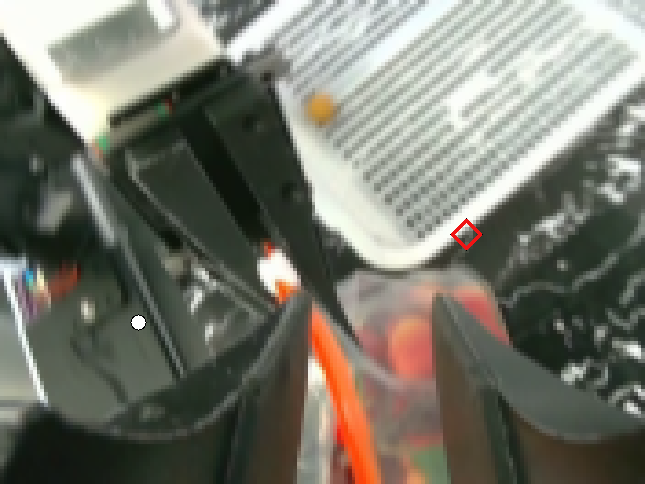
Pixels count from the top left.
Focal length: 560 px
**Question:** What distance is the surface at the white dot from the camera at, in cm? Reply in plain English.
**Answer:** The camera sees the surface at the white dot at a depth of 54.7 cm.

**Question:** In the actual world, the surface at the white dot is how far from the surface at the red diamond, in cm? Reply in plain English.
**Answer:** In the real scene, the surface at the white dot and the surface at the red diamond are separated by 31.4 cm, point to point.

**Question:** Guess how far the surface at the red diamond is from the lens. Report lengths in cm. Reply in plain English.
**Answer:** The surface at the red diamond sits 47.0 cm from the camera.

